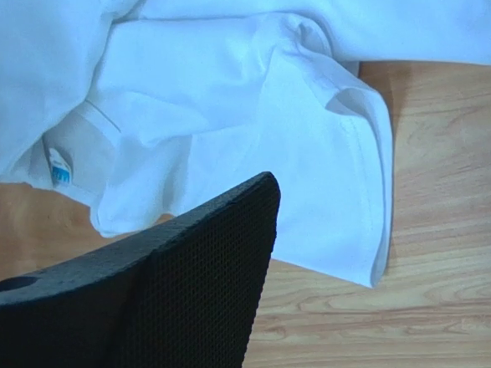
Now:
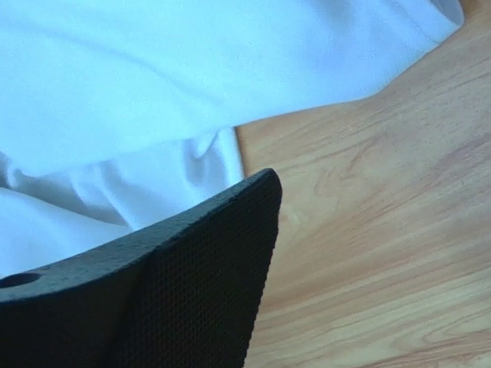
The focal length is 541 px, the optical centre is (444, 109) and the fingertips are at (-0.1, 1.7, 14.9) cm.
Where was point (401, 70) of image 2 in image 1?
out of view
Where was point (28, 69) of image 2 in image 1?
out of view
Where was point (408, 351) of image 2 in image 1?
[437, 303]
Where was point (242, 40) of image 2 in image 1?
out of view
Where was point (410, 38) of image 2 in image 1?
out of view
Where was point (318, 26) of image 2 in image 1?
[477, 0]
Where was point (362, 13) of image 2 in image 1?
out of view
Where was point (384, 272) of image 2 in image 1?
[442, 225]
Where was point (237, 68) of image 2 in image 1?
[400, 13]
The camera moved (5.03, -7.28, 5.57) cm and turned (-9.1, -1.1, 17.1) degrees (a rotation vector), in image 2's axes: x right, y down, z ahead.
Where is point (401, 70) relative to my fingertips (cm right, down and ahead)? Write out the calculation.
Same point in image 1: out of view, so can't triangulate
Depth by eye ≈ 23.2 cm
Right of the camera = (x - centre x) × depth / focal length = (401 - 444) × 23.2 / 541 = -1.8 cm
Down from the camera = (y - centre y) × depth / focal length = (70 - 109) × 23.2 / 541 = -1.7 cm
From the fingertips = (right, down, depth) - fingertips = (-1.8, -1.7, 23.2) - (-0.1, 1.7, 14.9) = (-1.7, -3.4, 8.3) cm
Would the fingertips close on that exact spot? no
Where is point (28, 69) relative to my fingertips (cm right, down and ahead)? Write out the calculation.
Same point in image 1: out of view, so can't triangulate
Depth by eye ≈ 28.6 cm
Right of the camera ≈ -22.3 cm
Down from the camera ≈ -2.2 cm
From the fingertips = (right, down, depth) - fingertips = (-22.3, -2.2, 28.6) - (-0.1, 1.7, 14.9) = (-22.2, -3.9, 13.7) cm
Would the fingertips close on that exact spot? no
